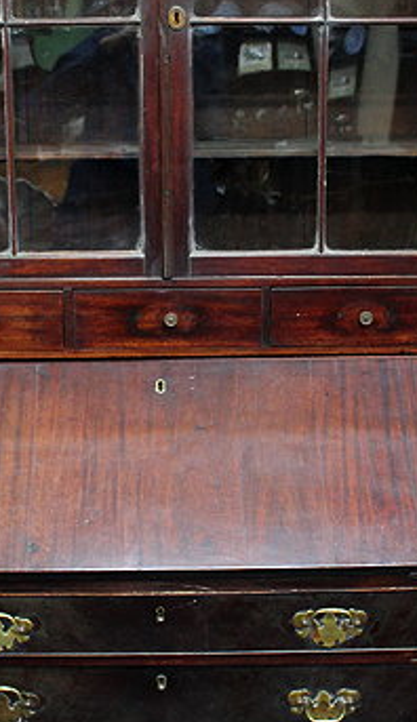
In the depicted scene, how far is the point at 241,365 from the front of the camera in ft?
6.29

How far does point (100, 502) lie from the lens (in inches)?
70.5

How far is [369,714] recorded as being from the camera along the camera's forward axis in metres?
1.82

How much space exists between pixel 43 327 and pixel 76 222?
0.64ft

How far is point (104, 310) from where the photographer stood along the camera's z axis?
1881mm

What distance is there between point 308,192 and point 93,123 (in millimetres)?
390

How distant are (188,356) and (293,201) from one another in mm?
328

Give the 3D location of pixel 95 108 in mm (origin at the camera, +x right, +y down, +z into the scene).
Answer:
(-194, -434, 1864)

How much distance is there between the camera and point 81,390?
1.88 meters

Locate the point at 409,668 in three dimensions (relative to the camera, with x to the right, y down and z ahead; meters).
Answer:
(0.33, 0.51, 1.80)

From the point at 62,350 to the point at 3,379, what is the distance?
0.12m

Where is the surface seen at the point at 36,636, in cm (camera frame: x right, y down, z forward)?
(-28, 45, 177)

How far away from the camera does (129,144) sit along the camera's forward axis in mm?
1857

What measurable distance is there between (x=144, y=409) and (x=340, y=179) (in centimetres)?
52

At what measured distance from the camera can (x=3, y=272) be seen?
6.09 feet

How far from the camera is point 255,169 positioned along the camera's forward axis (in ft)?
6.21

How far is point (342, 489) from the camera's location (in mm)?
1813

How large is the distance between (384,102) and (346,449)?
602mm
